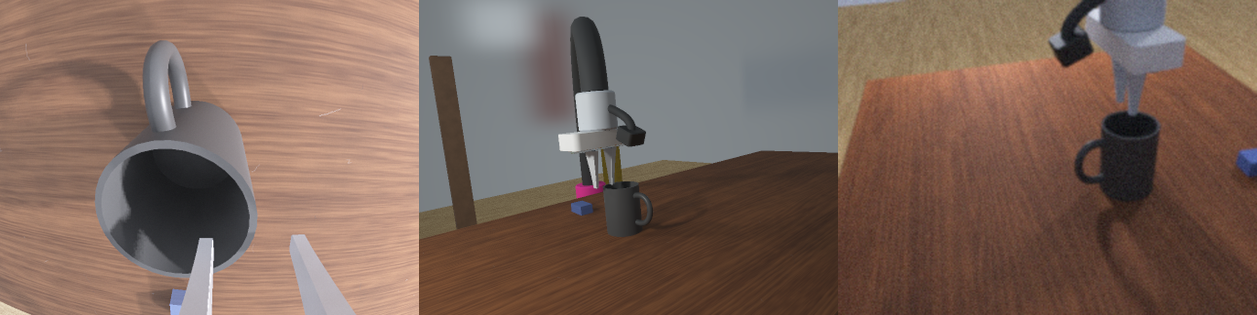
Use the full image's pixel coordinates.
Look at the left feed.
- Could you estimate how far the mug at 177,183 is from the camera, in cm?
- About 18.3 cm
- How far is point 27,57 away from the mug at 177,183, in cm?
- About 16.1 cm
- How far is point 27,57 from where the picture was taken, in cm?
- About 15.6 cm
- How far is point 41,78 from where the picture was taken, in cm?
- About 16.2 cm
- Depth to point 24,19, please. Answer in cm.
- About 14.4 cm
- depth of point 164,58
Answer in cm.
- About 9.2 cm
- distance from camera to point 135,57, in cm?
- About 15.5 cm
